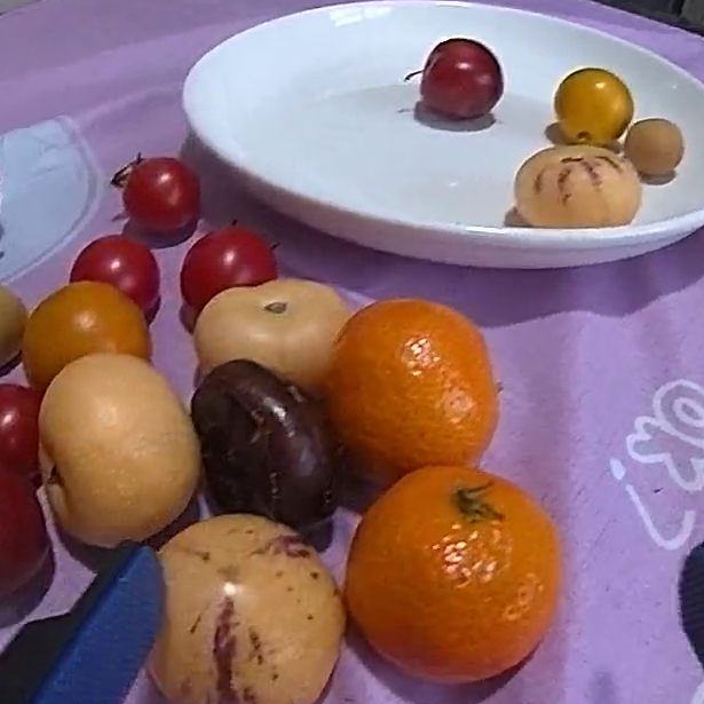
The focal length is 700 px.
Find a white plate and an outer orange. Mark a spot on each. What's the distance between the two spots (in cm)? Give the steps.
White plate: at (306, 105), depth ≈ 33.0 cm
Outer orange: at (452, 560), depth ≈ 13.1 cm
Difference in the image plane ≈ 17.6 cm
Depth difference = 33.0 - 13.1 = 19.9 cm
Total distance = √(difference in the image plane² + depth difference²) = √(17.6² + 19.9²) = 26.6 cm
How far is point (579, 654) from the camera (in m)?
0.152
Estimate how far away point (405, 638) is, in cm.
13.2
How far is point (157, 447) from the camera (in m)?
0.146
